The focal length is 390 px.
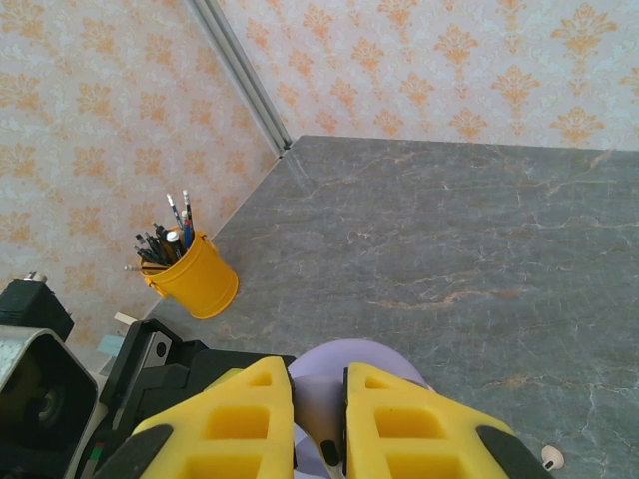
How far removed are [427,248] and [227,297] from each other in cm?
30.4

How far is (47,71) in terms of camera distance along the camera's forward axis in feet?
1.81

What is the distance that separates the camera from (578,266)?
42.0cm

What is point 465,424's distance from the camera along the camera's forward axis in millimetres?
64

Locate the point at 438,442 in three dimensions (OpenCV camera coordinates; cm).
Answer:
(1.8, 3.2, 6.0)

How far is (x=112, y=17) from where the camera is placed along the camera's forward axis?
599mm

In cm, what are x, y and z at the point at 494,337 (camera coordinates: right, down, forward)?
(17.9, 10.6, 40.6)

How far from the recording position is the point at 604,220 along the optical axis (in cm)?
44.4

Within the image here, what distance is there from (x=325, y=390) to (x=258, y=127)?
32.40 inches

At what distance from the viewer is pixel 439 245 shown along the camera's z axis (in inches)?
20.14

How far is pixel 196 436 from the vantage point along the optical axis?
0.06m

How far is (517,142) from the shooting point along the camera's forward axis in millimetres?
573

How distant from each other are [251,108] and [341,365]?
2.609ft

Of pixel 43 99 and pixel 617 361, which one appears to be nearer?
pixel 617 361

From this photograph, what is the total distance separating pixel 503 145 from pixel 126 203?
62.3 centimetres

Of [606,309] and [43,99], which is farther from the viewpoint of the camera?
[43,99]

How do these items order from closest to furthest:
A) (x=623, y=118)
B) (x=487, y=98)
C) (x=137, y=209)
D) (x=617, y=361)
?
(x=617, y=361)
(x=623, y=118)
(x=487, y=98)
(x=137, y=209)
